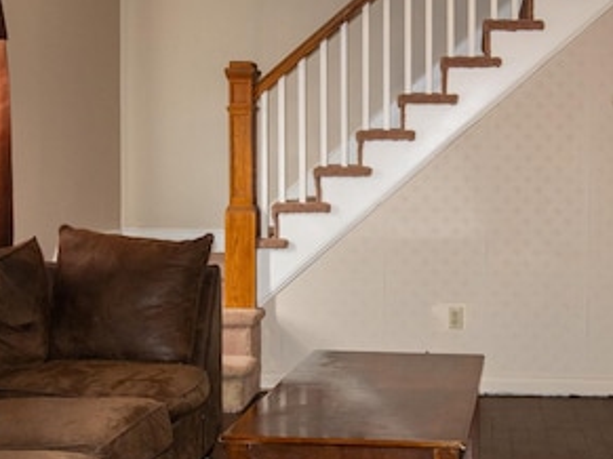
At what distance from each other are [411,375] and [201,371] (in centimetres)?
94

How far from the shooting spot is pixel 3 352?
3598 millimetres

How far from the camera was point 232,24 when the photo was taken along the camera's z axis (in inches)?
245

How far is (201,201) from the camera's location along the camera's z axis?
6.33m

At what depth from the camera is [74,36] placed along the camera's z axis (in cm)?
557

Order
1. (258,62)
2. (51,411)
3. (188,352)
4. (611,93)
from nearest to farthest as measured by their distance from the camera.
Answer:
(51,411) < (188,352) < (611,93) < (258,62)

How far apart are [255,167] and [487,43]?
1.43m

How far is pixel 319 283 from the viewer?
533 centimetres

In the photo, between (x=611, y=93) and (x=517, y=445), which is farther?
(x=611, y=93)

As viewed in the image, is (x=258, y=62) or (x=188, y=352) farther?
(x=258, y=62)

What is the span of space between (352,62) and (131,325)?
2961 mm

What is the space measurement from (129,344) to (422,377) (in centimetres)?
123

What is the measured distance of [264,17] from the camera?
20.4 feet

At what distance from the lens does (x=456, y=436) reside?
8.28ft

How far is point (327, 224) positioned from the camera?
526cm

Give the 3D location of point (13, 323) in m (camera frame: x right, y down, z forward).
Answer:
(-1.07, 0.34, 3.67)

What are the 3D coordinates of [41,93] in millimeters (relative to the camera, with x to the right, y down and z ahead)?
(-1375, -714, 5157)

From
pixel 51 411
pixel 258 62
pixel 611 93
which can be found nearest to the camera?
pixel 51 411

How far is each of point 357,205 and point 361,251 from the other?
0.85 feet

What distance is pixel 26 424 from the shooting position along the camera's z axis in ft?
9.53

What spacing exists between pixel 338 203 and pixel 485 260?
87 centimetres

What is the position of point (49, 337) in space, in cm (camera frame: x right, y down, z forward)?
(-100, 42, 392)

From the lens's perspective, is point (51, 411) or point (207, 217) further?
point (207, 217)
